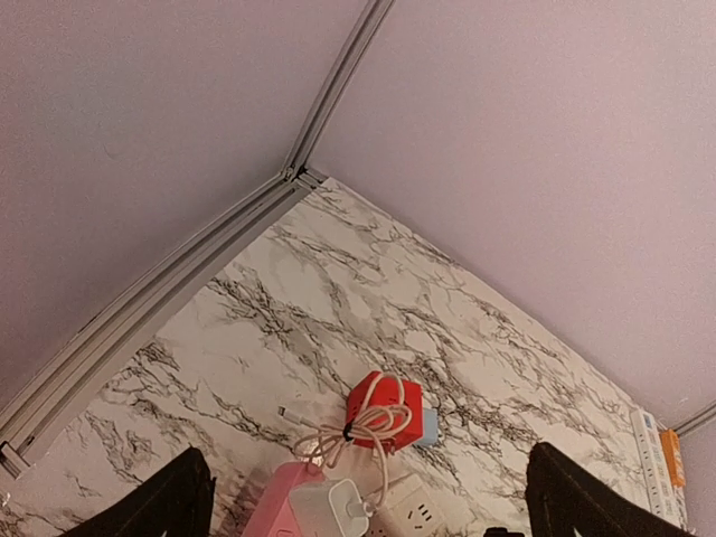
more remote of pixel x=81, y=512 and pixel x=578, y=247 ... pixel x=578, y=247
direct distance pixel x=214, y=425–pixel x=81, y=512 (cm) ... 14.8
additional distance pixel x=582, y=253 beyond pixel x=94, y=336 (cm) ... 29.9
